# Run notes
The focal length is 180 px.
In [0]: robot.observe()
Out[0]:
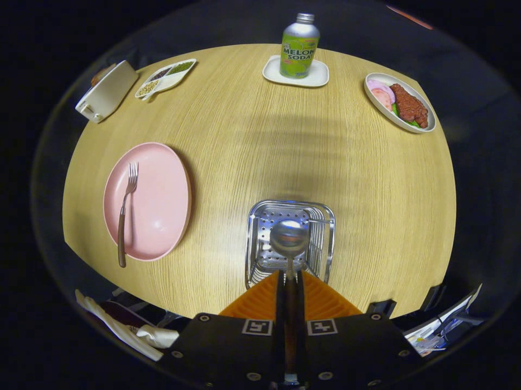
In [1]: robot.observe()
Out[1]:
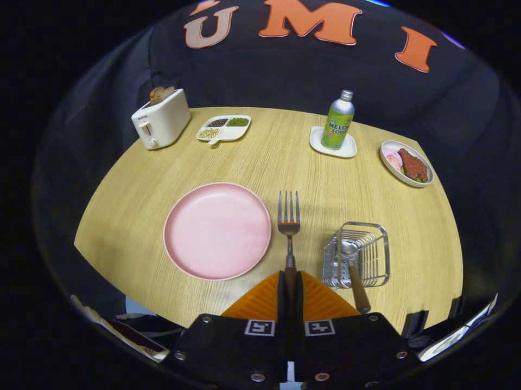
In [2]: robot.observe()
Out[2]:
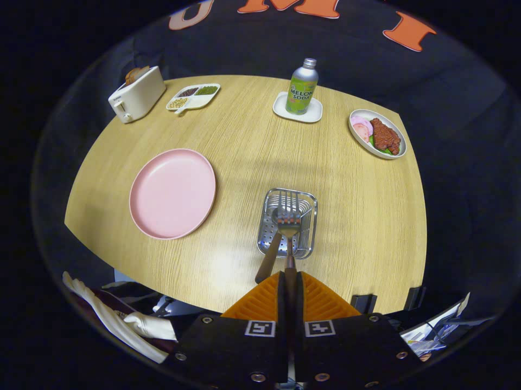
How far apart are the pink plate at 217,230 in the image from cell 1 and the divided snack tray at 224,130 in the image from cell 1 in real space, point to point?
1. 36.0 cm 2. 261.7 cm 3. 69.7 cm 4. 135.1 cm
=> 1.
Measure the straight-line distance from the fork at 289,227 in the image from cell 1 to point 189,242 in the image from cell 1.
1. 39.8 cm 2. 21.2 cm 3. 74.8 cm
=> 2.
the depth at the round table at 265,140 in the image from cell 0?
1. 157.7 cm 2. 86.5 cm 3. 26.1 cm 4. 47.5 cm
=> 3.
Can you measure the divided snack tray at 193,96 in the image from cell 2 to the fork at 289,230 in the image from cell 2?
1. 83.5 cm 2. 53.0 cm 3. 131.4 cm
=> 2.
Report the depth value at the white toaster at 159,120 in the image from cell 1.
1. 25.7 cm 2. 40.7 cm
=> 2.
